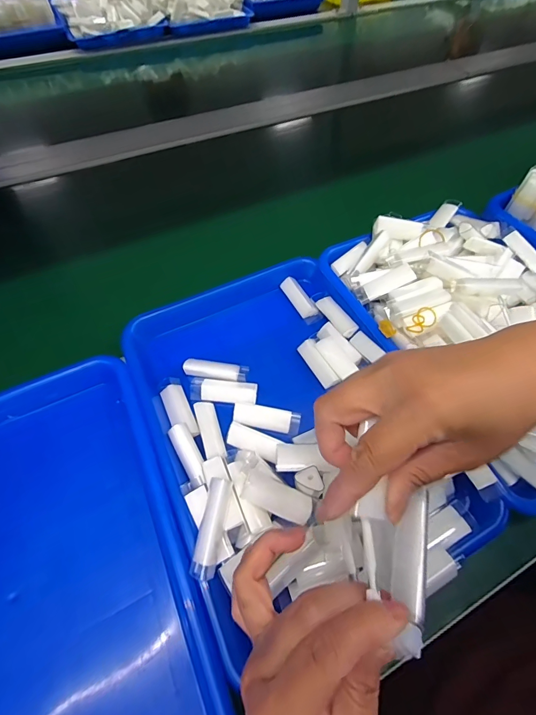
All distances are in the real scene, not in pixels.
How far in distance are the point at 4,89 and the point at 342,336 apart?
1.10 metres

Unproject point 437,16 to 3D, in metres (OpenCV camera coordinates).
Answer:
(0.697, -1.399, 1.301)

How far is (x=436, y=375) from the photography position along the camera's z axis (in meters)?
0.17

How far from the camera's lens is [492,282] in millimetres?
349

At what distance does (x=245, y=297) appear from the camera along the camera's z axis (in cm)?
43.6

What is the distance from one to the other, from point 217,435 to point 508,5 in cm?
184.6

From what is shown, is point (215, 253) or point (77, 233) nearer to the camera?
point (77, 233)

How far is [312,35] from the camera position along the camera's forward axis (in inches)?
38.96

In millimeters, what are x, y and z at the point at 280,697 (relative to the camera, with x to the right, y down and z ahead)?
(5, 143, 165)

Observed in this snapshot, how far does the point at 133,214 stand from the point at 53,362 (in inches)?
19.73

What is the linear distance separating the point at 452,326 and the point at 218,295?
0.26 metres

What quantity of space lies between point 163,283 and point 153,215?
22.6cm

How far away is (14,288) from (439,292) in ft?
3.25

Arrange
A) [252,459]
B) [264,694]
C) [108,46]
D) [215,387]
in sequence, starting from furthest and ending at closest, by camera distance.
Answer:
[108,46]
[215,387]
[252,459]
[264,694]

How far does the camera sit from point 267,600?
0.669 ft

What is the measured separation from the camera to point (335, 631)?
0.536 feet

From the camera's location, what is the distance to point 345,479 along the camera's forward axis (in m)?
0.18

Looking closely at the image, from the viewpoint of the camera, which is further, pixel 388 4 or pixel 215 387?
pixel 388 4

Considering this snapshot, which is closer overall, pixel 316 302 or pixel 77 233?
pixel 316 302

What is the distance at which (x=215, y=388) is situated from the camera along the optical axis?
1.180 feet

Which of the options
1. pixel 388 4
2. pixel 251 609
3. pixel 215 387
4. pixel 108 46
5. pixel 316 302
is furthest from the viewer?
pixel 388 4

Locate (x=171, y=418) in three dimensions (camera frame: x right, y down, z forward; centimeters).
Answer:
(-9.2, 5.7, 35.2)

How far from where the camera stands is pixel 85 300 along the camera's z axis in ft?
3.48
